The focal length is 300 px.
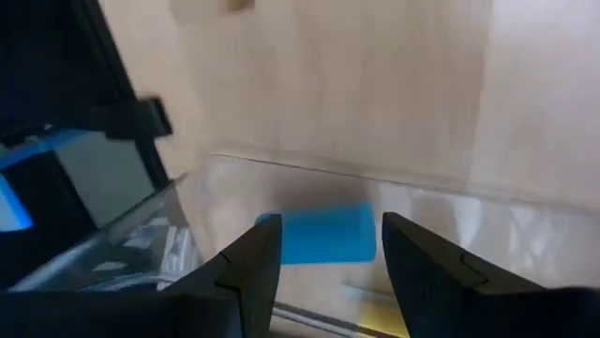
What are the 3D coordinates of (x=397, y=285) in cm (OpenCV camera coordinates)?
(2.8, 3.4, 9.0)

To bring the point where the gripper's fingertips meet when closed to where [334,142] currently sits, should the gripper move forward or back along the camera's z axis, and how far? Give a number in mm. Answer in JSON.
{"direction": "forward", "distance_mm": 47}

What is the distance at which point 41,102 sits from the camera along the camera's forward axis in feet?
0.680

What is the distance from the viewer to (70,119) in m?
0.207

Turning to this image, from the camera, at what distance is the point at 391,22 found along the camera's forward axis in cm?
12.0

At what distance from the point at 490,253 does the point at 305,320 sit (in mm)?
154

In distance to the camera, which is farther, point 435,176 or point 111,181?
point 111,181

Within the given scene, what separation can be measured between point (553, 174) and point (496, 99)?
1.69 inches

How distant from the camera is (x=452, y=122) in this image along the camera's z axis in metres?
0.132

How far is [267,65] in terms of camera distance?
0.146 m

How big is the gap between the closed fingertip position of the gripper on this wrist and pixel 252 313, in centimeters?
4.9

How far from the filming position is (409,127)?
13.9 cm

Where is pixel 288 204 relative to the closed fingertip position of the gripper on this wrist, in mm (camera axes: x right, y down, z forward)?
(-19, 2, 78)

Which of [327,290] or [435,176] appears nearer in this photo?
[435,176]

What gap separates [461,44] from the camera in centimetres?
11.6

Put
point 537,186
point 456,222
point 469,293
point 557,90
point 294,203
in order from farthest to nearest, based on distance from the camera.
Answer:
point 294,203, point 456,222, point 537,186, point 557,90, point 469,293

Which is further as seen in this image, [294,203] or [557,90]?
[294,203]

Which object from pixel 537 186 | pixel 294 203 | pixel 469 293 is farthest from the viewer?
pixel 294 203

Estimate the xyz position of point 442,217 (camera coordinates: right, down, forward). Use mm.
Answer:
(72, 24, 158)

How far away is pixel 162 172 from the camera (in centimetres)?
20.9

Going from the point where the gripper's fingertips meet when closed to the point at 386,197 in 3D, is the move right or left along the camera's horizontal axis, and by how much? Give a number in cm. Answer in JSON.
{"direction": "right", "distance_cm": 3.4}

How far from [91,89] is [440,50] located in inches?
7.73

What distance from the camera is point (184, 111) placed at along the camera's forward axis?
176 millimetres

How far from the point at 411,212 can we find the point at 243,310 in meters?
0.124

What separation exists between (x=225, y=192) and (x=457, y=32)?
15.4 cm

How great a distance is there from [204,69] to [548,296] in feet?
0.524

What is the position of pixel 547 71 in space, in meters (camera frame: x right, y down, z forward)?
(0.091, -0.037, 0.112)
